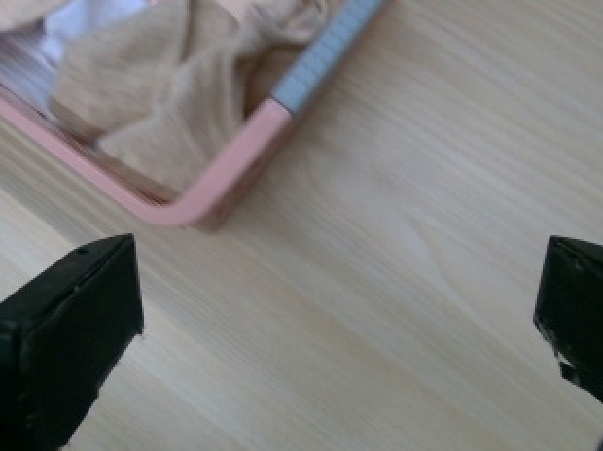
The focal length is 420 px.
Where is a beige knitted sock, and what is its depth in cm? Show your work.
Location: (121, 63)
Edge pixels: (51, 106), (234, 20)
Apparent span = √((234 − 51)² + (106 − 20)²) = 202 px
Physical span ≈ 9.8 cm
Distance from the camera = focal length × physical span ÷ apparent span = 420 × 9.8 ÷ 202 = 20.4 cm
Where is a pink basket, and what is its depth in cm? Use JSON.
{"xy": [199, 208], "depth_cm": 15.2}
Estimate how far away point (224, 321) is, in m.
0.225
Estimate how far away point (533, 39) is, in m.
0.257
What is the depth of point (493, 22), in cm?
25.9
